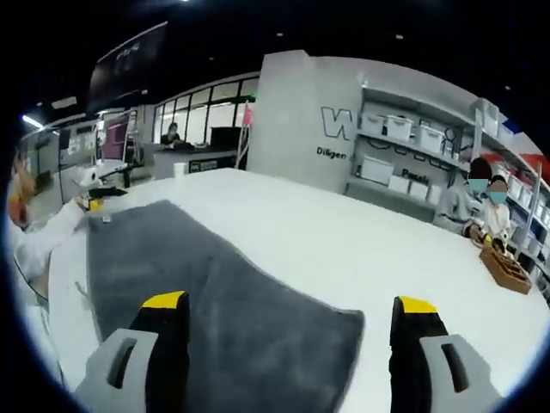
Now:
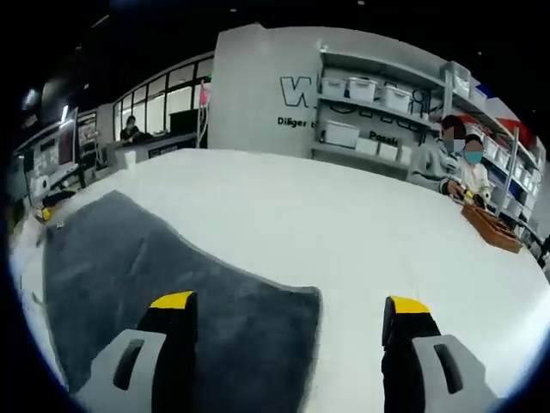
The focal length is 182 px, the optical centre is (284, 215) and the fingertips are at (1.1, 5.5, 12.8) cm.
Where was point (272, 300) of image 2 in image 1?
[323, 318]
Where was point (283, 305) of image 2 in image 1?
[331, 323]
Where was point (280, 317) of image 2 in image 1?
[328, 332]
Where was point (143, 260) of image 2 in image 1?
[214, 275]
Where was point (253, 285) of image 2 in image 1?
[306, 304]
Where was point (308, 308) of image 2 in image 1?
[352, 327]
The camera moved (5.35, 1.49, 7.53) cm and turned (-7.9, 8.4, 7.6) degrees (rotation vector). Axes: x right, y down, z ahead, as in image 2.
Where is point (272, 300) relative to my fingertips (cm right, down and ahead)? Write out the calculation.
Match in image 1: (323, 318)
Lens distortion: too large to triangulate
Depth ≈ 18.4 cm
Right of the camera ≈ -1.3 cm
Down from the camera ≈ 9.3 cm
Offset = (right, down, depth) − fingertips = (-1.3, 9.3, 18.4) − (1.1, 5.5, 12.8) = (-2.4, 3.8, 5.6) cm
Would closing now pinch that exact spot? no
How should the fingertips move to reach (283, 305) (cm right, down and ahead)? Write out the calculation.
Match in image 1: (331, 323)
Lens distortion: too large to triangulate
Depth ≈ 18.0 cm
Right of the camera ≈ -0.2 cm
Down from the camera ≈ 9.6 cm
Offset = (right, down, depth) − fingertips = (-0.2, 9.6, 18.0) − (1.1, 5.5, 12.8) = (-1.3, 4.1, 5.2) cm
Would closing now pinch that exact spot? no
